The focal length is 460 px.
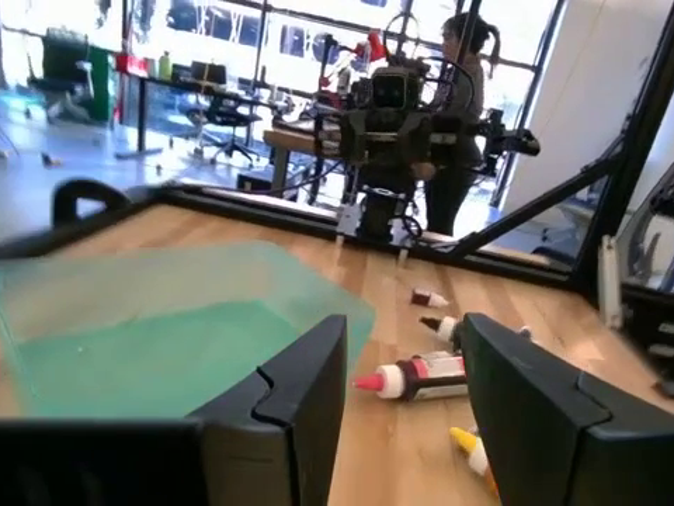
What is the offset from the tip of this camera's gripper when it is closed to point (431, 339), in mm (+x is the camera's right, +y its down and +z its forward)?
(91, 78, 403)

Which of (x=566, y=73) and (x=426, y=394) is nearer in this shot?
(x=426, y=394)

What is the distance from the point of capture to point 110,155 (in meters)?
3.88

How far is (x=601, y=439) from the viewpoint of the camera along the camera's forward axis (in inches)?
2.02

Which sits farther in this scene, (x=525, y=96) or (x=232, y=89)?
(x=232, y=89)

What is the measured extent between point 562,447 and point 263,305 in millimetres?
473

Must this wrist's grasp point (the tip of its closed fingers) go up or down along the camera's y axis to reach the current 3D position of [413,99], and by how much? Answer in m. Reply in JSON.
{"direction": "up", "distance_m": 0.216}

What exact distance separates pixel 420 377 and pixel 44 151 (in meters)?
4.19

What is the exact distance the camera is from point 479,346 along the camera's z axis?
0.09 m

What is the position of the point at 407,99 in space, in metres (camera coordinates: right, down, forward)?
(0.090, -0.194, 0.571)

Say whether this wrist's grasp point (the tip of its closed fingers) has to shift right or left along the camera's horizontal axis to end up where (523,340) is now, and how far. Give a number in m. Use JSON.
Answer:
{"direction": "right", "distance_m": 0.019}

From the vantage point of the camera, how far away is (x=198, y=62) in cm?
395.7

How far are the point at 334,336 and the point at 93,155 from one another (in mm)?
4281

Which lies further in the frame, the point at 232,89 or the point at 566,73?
the point at 232,89

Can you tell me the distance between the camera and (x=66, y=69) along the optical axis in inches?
161.58

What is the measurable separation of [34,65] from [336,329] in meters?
5.00

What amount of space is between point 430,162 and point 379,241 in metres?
0.21

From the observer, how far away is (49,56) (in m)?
4.08

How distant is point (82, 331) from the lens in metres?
0.41

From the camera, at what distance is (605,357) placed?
551 millimetres

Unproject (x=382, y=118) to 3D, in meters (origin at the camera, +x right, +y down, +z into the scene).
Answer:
(0.058, -0.169, 0.573)

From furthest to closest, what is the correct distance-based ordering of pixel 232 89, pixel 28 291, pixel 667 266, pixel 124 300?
pixel 232 89, pixel 667 266, pixel 124 300, pixel 28 291

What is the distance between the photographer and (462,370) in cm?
40.6

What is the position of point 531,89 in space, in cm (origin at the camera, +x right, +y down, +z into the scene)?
(154.4, -129.9, 351.3)

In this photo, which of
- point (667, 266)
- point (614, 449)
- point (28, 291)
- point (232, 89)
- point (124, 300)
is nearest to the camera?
point (614, 449)

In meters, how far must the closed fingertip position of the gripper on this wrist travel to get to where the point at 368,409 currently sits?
0.29

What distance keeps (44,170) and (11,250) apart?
368.3cm
